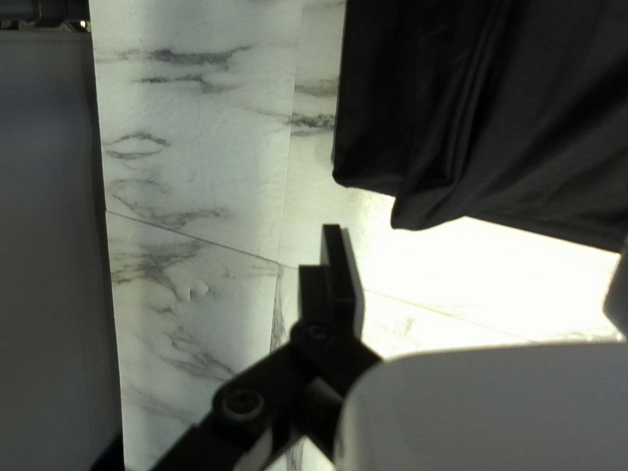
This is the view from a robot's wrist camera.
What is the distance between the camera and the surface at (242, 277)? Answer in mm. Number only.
346
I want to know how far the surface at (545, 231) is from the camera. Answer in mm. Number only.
253
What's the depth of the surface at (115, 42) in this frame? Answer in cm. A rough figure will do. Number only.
32
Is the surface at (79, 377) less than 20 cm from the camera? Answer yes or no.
no
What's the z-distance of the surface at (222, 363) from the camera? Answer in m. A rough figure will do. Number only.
0.38
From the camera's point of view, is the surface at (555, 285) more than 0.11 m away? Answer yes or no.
yes
